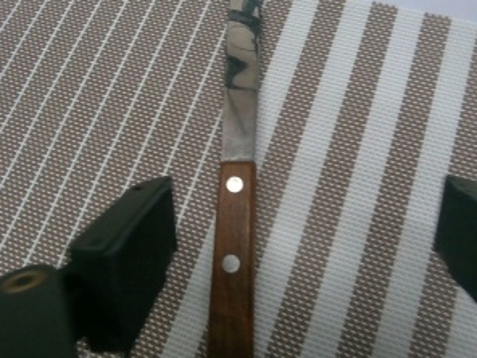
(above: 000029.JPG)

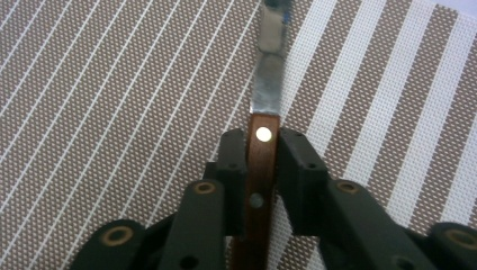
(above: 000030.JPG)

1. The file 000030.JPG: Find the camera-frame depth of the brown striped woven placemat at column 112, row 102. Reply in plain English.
Its depth is about 0.117 m.
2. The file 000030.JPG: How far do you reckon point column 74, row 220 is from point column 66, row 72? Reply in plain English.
About 0.071 m, straight-line.
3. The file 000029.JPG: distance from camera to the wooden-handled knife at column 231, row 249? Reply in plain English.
0.122 m, roughly.
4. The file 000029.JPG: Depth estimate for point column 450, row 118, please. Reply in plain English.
Depth: 0.128 m.
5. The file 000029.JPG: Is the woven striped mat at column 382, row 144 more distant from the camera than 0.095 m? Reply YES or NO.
YES
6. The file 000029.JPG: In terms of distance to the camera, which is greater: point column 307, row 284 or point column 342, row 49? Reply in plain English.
That's point column 342, row 49.
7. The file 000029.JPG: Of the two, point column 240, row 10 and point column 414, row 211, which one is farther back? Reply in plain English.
Point column 240, row 10 is deeper.
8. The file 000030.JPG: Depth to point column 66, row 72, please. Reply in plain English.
Close to 0.120 m.
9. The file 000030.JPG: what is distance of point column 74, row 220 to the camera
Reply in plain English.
Roughly 0.108 m from the viewpoint.
